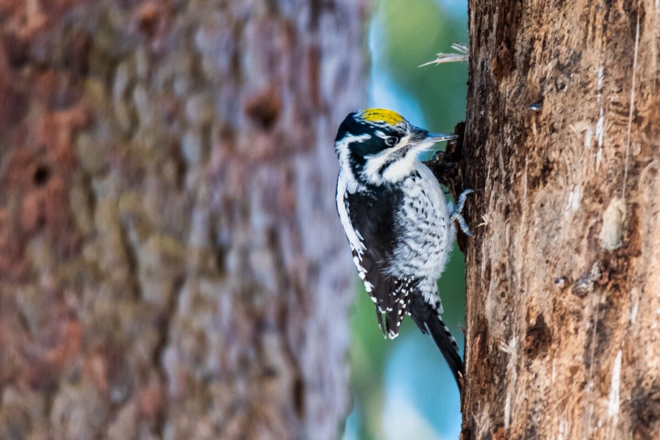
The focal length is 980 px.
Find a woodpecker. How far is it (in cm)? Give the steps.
Pixel: (398, 221)
Edges: (370, 108), (459, 387)
Size in the image = sqrt((459 - 370)**2 + (387 - 108)**2) = 293 px
True size ~ 19.5 cm
Depth = focal length * true size / size in the image = 980 * 19.5 / 293 = 65.2 cm
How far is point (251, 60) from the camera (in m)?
0.455
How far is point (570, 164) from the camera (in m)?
0.488
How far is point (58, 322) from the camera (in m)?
0.432
